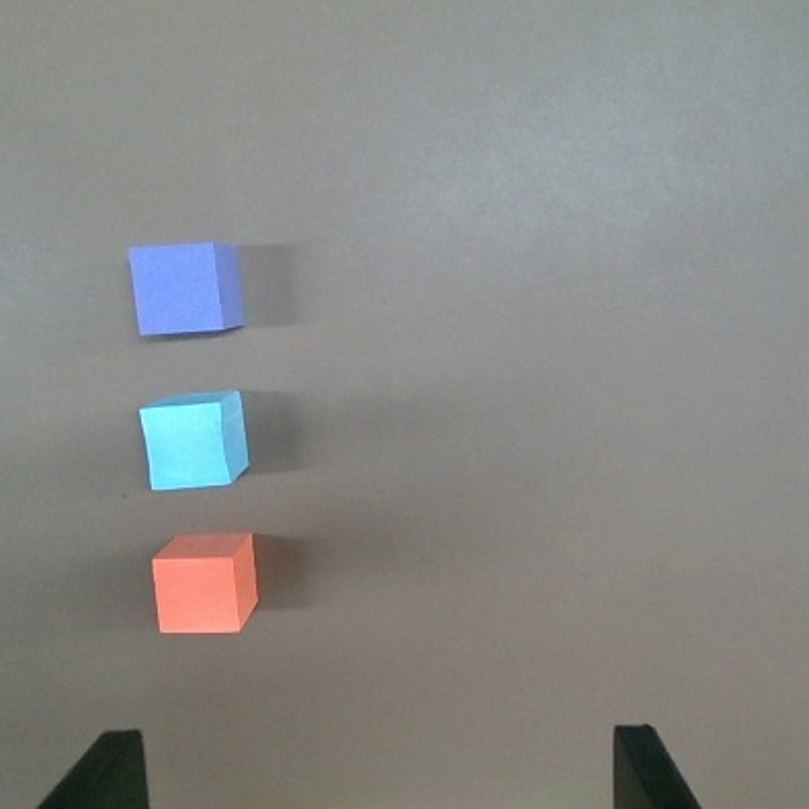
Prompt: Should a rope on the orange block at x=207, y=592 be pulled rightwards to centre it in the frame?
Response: yes

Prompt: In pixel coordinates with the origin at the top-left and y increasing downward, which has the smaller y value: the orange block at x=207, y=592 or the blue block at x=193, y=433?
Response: the blue block

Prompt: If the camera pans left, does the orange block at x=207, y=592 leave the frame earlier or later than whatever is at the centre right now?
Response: later

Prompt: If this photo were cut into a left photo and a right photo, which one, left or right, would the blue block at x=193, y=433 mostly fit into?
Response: left

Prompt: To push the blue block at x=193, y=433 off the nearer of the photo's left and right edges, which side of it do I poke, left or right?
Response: right

